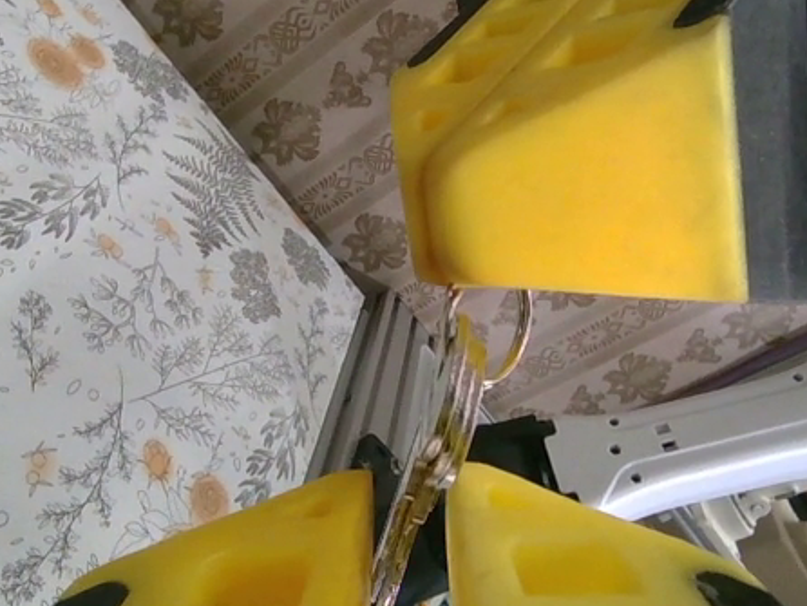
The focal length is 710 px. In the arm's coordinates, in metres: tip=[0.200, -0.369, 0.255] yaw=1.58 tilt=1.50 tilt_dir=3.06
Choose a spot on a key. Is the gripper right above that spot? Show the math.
Key: pixel (436, 442)
Going straight down, the gripper lands: below the image
Gap right in the image ≈ -0.010 m
Gap up in the image ≈ -0.003 m
Image right, in the arm's axes = (cos(yaw), sin(yaw)) = (cos(1.58), sin(1.58)) = (-0.009, 1.000)
Image up, in the arm's axes = (-sin(yaw), cos(yaw)) = (-1.000, -0.009)
Move = gap right × image right + gap up × image up = -0.010 × (-0.009, 1.000) + (-0.003) × (-1.000, -0.009) = (0.003, -0.010) m
New position = tip + move = (0.200, -0.369) + (0.003, -0.010) = (0.203, -0.379) m
Length of the move = √(0.003² + (-0.010)²) = 0.010 m
Lined up (within 0.02 m)? 0.010 < 0.02, so yes
